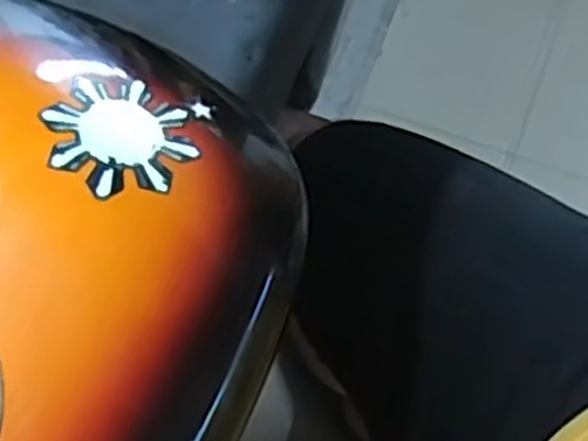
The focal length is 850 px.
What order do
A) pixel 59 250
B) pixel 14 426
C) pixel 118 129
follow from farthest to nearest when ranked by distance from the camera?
pixel 118 129 → pixel 59 250 → pixel 14 426

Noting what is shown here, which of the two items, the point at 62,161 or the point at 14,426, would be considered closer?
the point at 14,426

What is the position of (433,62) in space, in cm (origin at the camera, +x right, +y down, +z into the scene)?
(21.0, -23.6, 134.9)

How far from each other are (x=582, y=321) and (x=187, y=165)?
0.975 feet

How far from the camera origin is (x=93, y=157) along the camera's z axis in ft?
0.958

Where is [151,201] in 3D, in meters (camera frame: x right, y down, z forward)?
(-0.048, -0.006, 0.284)

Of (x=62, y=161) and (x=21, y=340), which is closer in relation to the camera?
(x=21, y=340)

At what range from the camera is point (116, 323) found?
0.259 meters

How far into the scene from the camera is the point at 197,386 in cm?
25.7

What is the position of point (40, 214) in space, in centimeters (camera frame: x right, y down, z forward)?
(-8.4, -0.2, 27.9)

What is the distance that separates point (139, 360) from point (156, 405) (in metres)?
0.015

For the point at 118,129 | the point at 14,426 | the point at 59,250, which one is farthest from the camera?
the point at 118,129

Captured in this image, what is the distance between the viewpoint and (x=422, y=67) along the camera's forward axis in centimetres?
135.5

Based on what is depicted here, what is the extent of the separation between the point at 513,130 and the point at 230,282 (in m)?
1.121

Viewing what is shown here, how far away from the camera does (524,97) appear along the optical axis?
1.314 m

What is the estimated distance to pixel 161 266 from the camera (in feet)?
0.887

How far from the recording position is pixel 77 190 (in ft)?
0.933

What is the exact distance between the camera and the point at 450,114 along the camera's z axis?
1.354m

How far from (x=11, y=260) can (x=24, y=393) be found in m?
0.046

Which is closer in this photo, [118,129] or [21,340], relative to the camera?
[21,340]

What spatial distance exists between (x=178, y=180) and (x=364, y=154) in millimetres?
325

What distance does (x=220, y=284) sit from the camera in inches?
10.66

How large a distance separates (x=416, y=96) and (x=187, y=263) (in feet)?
3.697
